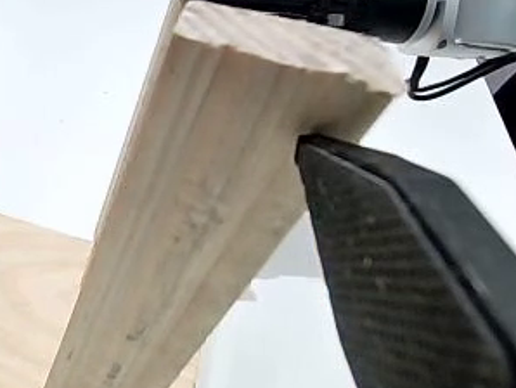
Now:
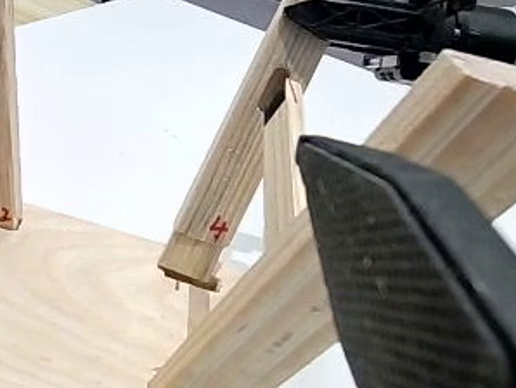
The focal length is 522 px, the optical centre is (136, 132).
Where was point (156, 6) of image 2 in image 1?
out of view
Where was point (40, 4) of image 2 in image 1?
out of view
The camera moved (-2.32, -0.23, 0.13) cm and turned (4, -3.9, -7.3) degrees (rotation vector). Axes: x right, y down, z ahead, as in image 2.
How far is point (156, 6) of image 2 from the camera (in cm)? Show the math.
Match in image 1: out of view, so can't triangulate
Depth ≈ 96.7 cm
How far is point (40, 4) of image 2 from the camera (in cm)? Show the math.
Match in image 1: out of view, so can't triangulate
Depth ≈ 84.7 cm
